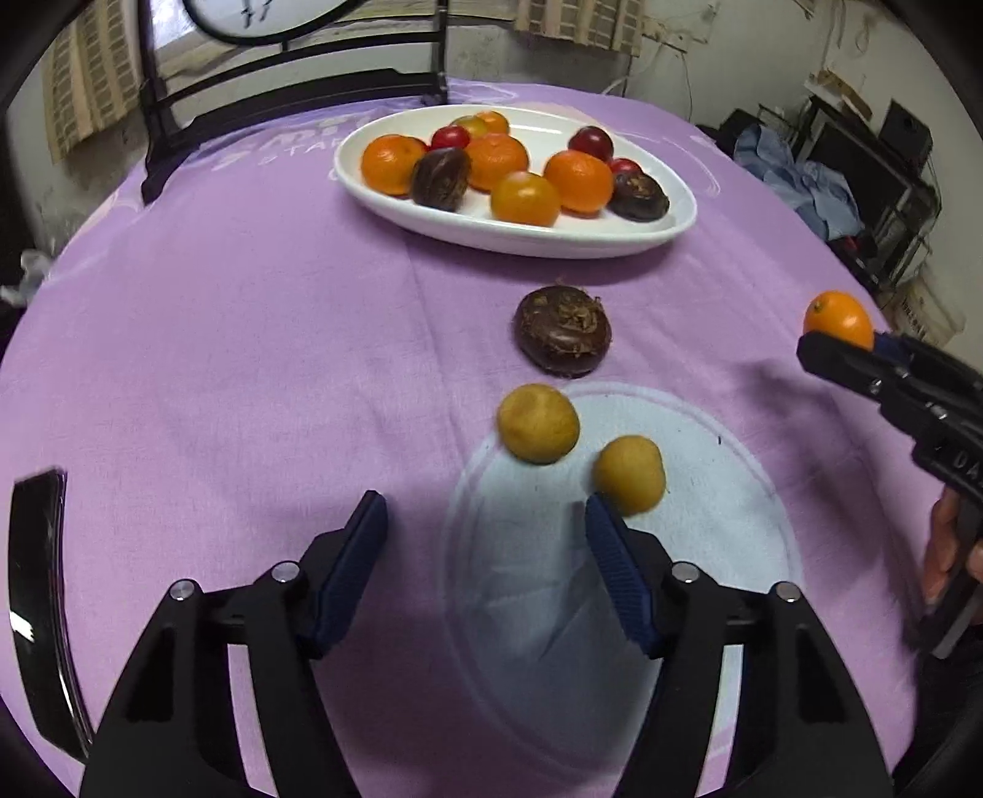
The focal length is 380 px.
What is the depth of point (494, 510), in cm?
12.5
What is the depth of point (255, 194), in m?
0.217
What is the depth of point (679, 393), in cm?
15.9
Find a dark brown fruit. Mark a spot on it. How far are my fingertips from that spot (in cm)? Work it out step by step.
Where the fingertips would meet: at (485, 502), depth ≈ 13.1 cm
Dark brown fruit: at (563, 338), depth ≈ 14.1 cm
Forward = object depth - fingertip depth = 14.1 - 13.1 = 1.0 cm
Right of the fingertips ≈ 3.0 cm
Down from the fingertips ≈ -6.0 cm
Distance = sqrt(forward^2 + right^2 + down^2) = sqrt(1.0^2 + 3.0^2 + (-6.0)^2) = 6.8 cm
